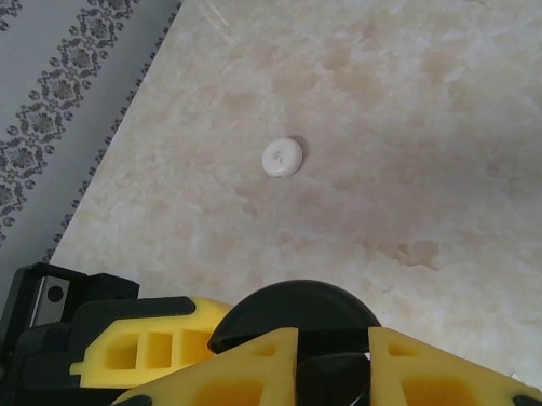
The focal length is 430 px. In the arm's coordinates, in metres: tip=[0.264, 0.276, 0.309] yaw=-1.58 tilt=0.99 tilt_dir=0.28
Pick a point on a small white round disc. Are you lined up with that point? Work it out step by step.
Small white round disc: pixel (282, 158)
Going straight down, the gripper lands at: (334, 350)
Error right in the picture ≈ -0.178 m
Error up in the picture ≈ 0.244 m
Picture right, in the arm's axes = (cos(yaw), sin(yaw)) = (cos(-1.58), sin(-1.58)) = (-0.009, -1.000)
Picture up, in the arm's axes = (-sin(yaw), cos(yaw)) = (1.000, -0.009)
Move = error right × picture right + error up × picture up = -0.178 × (-0.009, -1.000) + 0.244 × (1.000, -0.009) = (0.246, 0.176) m
Goal = tip + move = (0.264, 0.276) + (0.246, 0.176) = (0.510, 0.452) m
Length of the move = √(0.246² + 0.176²) = 0.302 m
Lined up (within 0.02 m)? 0.302 ≥ 0.02, so no
